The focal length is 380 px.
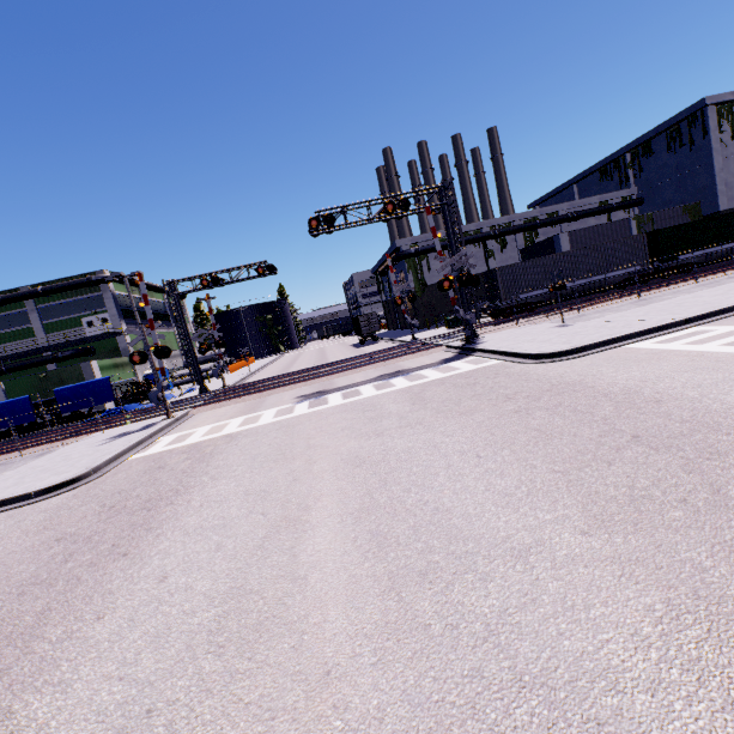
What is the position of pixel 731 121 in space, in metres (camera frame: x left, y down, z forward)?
(-36.26, -24.43, 37.79)

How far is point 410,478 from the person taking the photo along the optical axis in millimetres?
6644

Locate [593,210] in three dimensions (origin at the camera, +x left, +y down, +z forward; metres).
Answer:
(-27.21, -18.83, 45.76)

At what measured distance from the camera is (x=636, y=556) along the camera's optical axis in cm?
369

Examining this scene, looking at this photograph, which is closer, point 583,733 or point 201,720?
point 583,733

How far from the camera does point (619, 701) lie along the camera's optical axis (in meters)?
2.51

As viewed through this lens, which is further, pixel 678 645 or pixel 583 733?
pixel 678 645

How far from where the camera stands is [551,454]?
624 centimetres

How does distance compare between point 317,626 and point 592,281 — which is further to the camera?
point 592,281

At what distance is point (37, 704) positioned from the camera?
12.2 feet

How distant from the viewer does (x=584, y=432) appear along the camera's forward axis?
265 inches

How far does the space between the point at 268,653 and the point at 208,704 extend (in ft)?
1.89

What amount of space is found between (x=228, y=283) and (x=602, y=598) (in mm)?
29863

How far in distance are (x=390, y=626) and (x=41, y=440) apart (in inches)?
1116

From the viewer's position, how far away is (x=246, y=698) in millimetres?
3217

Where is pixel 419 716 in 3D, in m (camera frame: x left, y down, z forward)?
(-0.38, 2.50, 2.73)

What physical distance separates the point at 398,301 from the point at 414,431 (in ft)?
79.7

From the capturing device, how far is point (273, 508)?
679cm

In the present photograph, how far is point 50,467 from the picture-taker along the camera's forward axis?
47.4 feet

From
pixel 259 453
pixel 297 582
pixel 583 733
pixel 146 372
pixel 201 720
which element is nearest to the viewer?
pixel 583 733

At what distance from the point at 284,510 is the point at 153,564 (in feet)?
6.67

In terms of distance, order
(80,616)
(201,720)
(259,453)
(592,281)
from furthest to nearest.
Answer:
(592,281), (259,453), (80,616), (201,720)

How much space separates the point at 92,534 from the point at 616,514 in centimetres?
904
